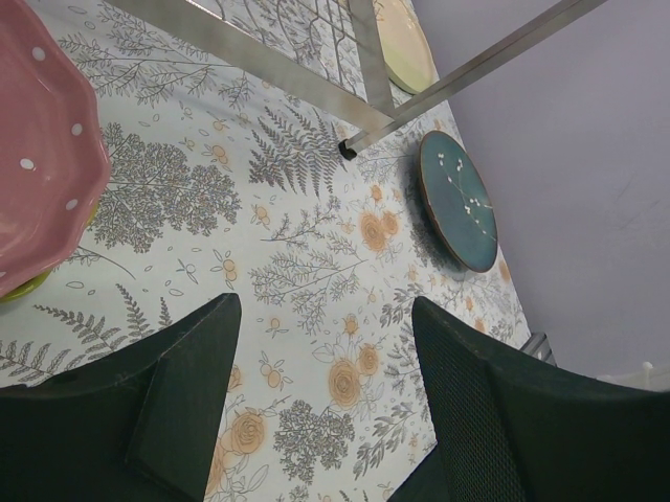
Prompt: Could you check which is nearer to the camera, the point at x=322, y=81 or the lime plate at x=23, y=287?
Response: the lime plate at x=23, y=287

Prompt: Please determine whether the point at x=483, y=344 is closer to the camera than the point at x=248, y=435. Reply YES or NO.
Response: YES

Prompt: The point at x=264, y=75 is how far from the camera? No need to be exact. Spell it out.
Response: thirty-two centimetres

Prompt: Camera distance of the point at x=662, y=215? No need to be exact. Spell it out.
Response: sixty-one centimetres

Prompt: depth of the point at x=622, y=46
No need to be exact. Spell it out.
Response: sixty-one centimetres

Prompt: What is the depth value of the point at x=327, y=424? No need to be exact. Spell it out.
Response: thirty-three centimetres

